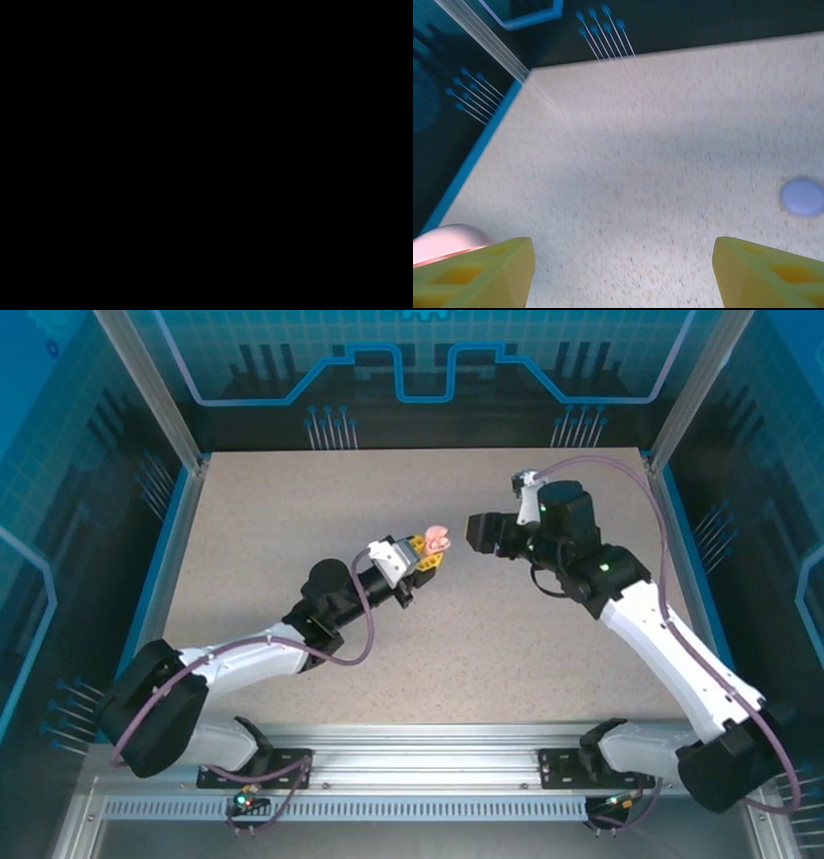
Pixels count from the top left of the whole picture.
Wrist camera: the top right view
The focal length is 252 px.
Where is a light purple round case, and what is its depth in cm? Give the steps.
Location: (802, 197)
Edge pixels: (801, 177), (801, 217)
Span in pixels = 217 - 177 = 40 px
Actual span: about 5.1 cm
Distance from the camera = focal length * actual span / span in pixels = 252 * 5.1 / 40 = 32.1 cm
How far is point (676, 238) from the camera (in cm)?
36.5
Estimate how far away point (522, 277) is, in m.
0.08
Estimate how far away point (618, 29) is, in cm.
57.3
